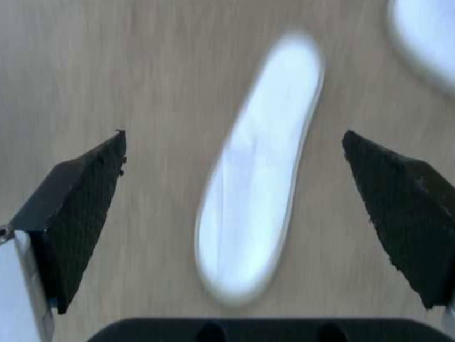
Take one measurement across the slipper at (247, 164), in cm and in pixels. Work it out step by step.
Real span ≈ 11.8 cm
Edge pixels: (219, 158), (295, 176)
Span in the image = √((295 − 219)² + (176 − 158)²) = 78 px
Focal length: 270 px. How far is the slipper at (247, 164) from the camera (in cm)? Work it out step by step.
Distance from the camera = focal length × real span / span in the image = 270 × 11.8 / 78 = 40.8 cm
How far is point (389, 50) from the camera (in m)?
0.428
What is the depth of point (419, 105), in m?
0.387
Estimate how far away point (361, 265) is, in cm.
34.9
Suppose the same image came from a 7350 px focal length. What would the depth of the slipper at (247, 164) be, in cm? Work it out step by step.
Distance from the camera = focal length × real span / span in the image = 7350 × 11.8 / 78 = 1111.9 cm
